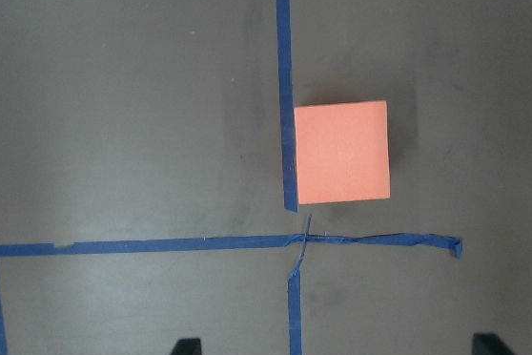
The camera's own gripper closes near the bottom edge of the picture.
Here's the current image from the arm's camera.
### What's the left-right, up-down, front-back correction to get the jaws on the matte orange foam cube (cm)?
Right 1.2 cm; up 7.6 cm; forward 12.8 cm

